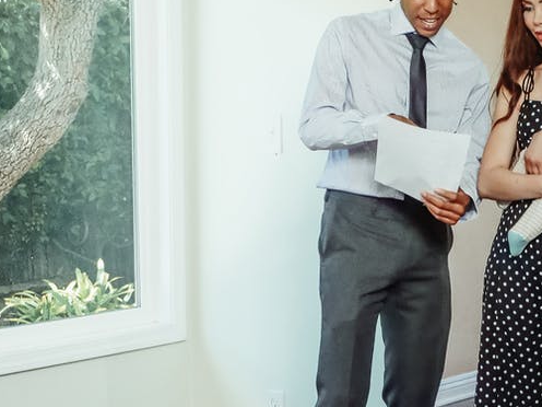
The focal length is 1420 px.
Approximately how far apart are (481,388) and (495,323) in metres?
0.16

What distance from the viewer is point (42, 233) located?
433 centimetres

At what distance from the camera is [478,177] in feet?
10.8

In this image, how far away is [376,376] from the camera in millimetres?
4223

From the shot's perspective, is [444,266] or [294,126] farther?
[294,126]

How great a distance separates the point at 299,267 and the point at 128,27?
0.95 metres

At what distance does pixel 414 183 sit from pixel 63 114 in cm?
150

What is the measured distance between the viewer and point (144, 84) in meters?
4.56

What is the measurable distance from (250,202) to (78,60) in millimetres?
685

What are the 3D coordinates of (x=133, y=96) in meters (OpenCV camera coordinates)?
(-0.44, -0.34, 4.56)

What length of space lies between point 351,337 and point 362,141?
1.53 feet

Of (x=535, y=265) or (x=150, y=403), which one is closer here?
(x=535, y=265)

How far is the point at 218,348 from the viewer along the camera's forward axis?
179 inches

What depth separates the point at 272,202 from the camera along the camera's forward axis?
173 inches

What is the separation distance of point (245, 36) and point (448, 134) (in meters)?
1.39

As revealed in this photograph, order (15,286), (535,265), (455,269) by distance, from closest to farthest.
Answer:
1. (535,265)
2. (15,286)
3. (455,269)

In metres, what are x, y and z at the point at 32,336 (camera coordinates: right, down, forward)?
(-0.71, 0.40, 4.29)

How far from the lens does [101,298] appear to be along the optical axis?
178 inches

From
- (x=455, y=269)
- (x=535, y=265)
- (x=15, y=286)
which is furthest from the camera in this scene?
(x=455, y=269)

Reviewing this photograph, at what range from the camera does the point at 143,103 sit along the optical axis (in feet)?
15.0

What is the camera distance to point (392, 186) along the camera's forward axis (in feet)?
10.7

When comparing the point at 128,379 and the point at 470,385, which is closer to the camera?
the point at 128,379

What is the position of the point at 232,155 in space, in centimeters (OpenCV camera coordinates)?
(-12, -15, 447)
